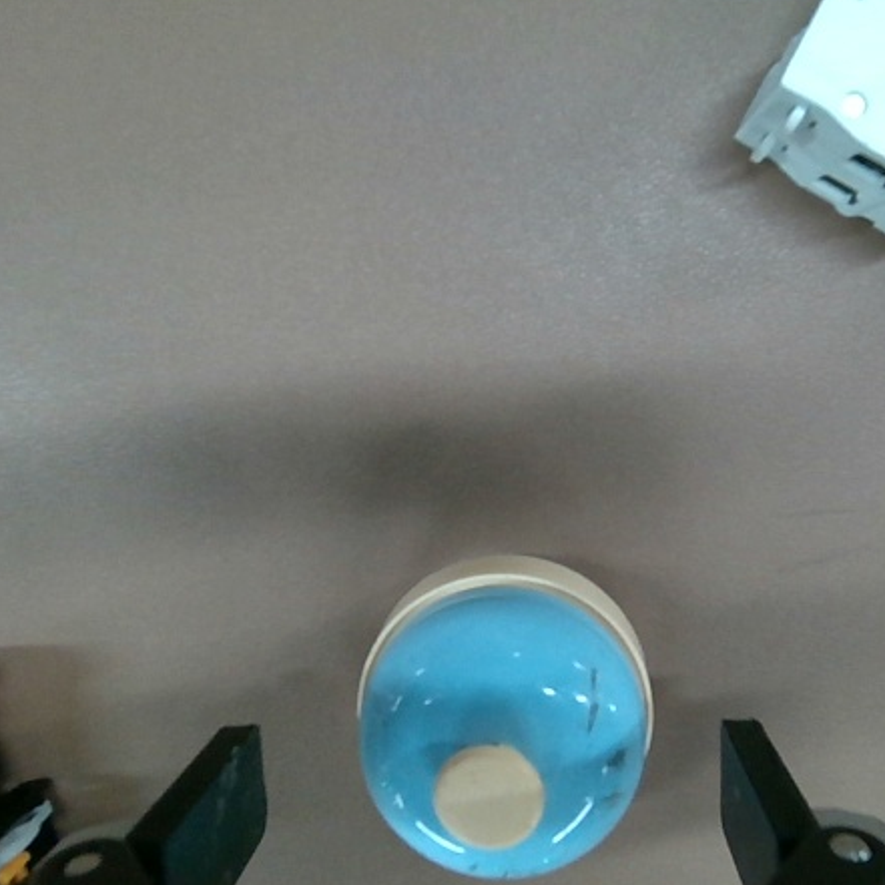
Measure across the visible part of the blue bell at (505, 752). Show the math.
Physical size ≈ 6.3 cm
Endpoints: (505, 554), (505, 877)
Size in pixels = 877 − 554 = 323 px
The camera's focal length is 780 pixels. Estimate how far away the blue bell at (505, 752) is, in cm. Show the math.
Distance from the camera = focal length × physical size ÷ size in pixels = 780 × 6.3 ÷ 323 = 15.2 cm
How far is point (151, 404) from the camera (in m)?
0.167
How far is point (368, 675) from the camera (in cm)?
16.3
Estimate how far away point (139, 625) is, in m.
0.174
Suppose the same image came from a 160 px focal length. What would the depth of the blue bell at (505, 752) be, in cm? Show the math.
Distance from the camera = focal length × physical size ÷ size in pixels = 160 × 6.3 ÷ 323 = 3.1 cm
